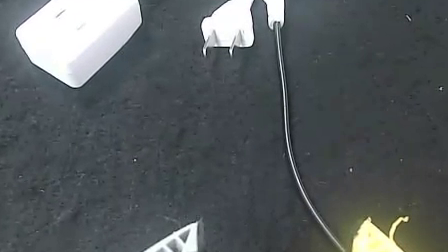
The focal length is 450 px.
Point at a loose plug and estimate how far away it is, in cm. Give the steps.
Pixel: (227, 30)
Edges: (203, 19), (252, 19)
Size in the image = 252 - 203 = 49 px
True size ≈ 2.3 cm
Distance = focal length × true size / size in the image = 450 × 2.3 / 49 = 21.1 cm
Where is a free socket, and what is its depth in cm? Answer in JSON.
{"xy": [81, 26], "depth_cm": 19.5}
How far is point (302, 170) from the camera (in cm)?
19.7
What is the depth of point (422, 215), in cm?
19.2
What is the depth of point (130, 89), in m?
0.21
